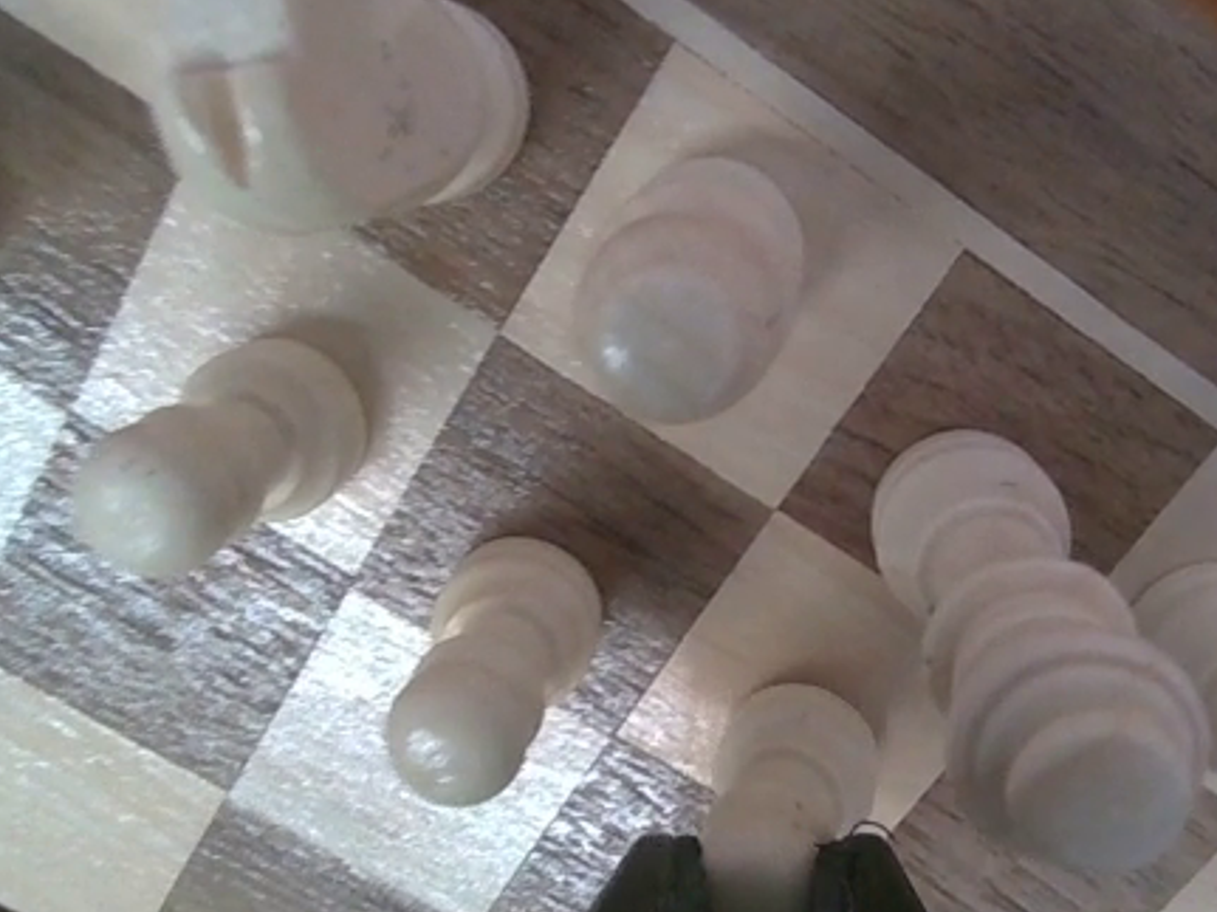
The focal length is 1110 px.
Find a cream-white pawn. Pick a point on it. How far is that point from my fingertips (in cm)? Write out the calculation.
Where the fingertips would meet: at (764, 898), depth ≈ 9.5 cm
Cream-white pawn: at (792, 792), depth ≈ 9.5 cm
Ahead = object depth - fingertip depth = 9.5 - 9.5 = 0.0 cm
Right of the fingertips ≈ 0.2 cm
Down from the fingertips ≈ -0.9 cm
Straight-line distance = √(ahead² + right² + down²) = √(0.0² + 0.2² + (-0.9)²) = 0.9 cm
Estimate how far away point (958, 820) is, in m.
0.117
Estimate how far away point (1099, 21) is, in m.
0.092
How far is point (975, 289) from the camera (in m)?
0.099
